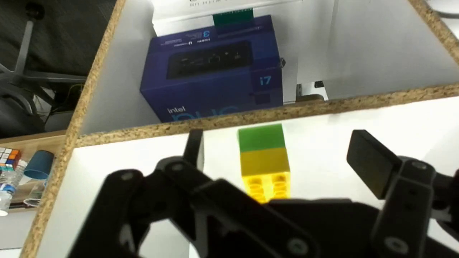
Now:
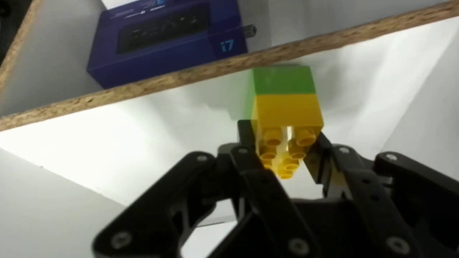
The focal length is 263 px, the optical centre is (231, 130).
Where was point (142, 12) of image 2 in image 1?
[190, 43]
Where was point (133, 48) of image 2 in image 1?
[181, 75]
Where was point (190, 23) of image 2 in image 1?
[234, 58]
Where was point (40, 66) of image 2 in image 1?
[110, 89]
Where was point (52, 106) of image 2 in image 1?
[134, 130]
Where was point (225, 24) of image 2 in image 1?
[265, 62]
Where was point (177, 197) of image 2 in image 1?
on the gripper
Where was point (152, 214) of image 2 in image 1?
on the gripper
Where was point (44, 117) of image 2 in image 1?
[127, 139]
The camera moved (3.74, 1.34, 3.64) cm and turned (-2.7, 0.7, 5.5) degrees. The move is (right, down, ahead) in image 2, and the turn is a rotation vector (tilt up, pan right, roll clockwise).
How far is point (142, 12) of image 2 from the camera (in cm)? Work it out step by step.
Same point in image 1: (190, 43)
Lens distortion: small
Without the rotation = (190, 43) rotated by (2.7, -0.7, -5.5) degrees = (177, 33)
Disparity in x = 177 − 142 = 35 px
Pixels from centre = 177 − 231 = -54 px
Depth = (focal length × move right − pixels from centre × move ahead) / disparity = (263 × 3.74 − (-54) × 3.64) / 35 = (983.62 − (-196.56)) / 35 = 1180.18 / 35 = 33.7 cm
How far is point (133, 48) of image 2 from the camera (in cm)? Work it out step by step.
Same point in image 1: (181, 75)
Lens distortion: small
Without the rotation = (181, 75) rotated by (2.7, -0.7, -5.5) degrees = (171, 67)
Disparity in x = 171 − 133 = 38 px
Pixels from centre = 171 − 231 = -60 px
Depth = (focal length × move right − pixels from centre × move ahead) / disparity = (263 × 3.74 − (-60) × 3.64) / 38 = (983.62 − (-218.4)) / 38 = 1202.02 / 38 = 31.6 cm
